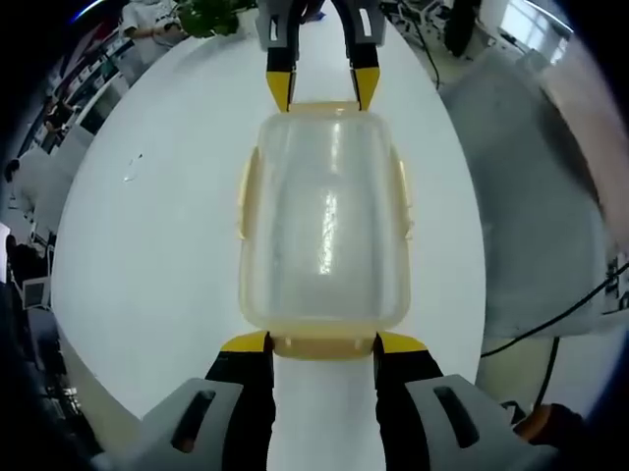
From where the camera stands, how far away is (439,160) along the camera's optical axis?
245mm

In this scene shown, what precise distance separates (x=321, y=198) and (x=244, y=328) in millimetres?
154

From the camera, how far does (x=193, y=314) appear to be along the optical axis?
19.8 cm

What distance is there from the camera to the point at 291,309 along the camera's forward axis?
0.516 ft

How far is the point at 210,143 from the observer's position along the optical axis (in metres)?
0.267

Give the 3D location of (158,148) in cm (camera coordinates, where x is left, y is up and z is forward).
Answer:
(30.6, 16.5, 27.9)

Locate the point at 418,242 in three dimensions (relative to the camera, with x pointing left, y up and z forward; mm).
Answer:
(-108, -8, 214)

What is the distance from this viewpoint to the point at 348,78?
304 mm

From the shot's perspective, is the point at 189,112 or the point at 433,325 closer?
the point at 433,325

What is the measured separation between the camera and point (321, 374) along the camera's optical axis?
0.178 m

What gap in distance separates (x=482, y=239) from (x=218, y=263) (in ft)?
1.066

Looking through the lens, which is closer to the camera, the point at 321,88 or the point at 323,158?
the point at 323,158

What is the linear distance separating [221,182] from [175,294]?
0.516 ft

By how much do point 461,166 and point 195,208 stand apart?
37.6 cm

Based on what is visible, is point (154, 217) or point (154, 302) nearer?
point (154, 302)

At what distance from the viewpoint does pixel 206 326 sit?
19.4cm

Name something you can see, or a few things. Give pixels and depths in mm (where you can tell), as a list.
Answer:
- side latches (243,191)
- clear plastic food container (323,218)
- white round table (157,226): 232 mm

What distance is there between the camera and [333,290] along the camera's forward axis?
6.38 inches
